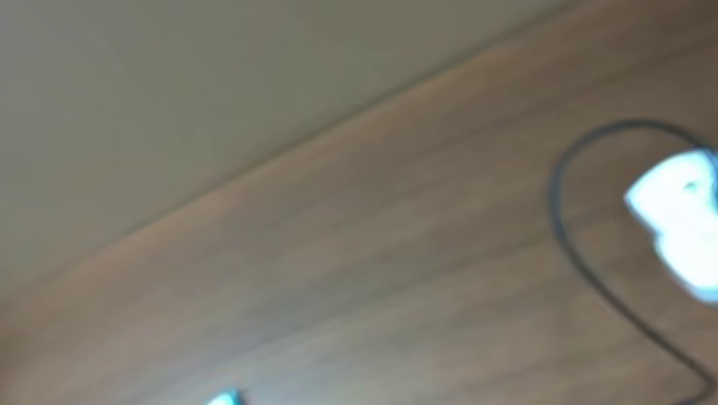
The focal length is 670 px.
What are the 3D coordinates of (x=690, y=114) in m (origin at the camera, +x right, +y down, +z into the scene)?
(0.250, -0.066, 0.505)

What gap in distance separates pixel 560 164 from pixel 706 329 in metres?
0.17

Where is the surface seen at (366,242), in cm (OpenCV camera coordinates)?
(0.7, 3.7, 61.8)

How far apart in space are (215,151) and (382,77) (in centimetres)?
21.0

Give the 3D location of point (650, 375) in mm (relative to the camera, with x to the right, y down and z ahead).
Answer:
(188, 111, 428)

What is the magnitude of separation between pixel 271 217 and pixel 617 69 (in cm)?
36.7

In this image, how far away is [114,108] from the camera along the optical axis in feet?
2.29

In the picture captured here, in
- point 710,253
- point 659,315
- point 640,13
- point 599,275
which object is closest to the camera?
point 710,253

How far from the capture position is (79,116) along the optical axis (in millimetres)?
700

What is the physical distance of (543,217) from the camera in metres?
0.53

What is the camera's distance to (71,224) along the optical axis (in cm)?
83.0

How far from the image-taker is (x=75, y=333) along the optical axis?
80.2cm

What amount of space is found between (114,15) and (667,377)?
541mm

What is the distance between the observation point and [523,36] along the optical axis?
64.2cm

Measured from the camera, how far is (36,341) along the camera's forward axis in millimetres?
843

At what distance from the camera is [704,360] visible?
41.5 centimetres

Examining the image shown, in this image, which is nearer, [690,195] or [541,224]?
[690,195]

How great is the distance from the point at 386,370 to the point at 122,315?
0.37 metres

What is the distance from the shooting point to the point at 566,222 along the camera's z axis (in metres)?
0.52

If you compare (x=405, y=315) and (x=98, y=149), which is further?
(x=98, y=149)

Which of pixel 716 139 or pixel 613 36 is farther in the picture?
pixel 613 36

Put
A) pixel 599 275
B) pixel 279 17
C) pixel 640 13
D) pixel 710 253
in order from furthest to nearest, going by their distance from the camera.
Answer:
pixel 279 17 > pixel 640 13 > pixel 599 275 > pixel 710 253

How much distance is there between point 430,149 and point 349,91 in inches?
4.87
